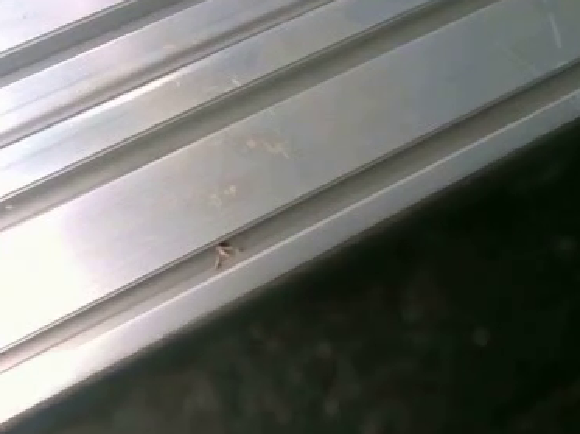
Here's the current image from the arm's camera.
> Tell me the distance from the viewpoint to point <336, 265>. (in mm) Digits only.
189
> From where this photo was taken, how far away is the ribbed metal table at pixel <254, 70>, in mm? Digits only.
198
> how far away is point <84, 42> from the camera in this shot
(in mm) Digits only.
195
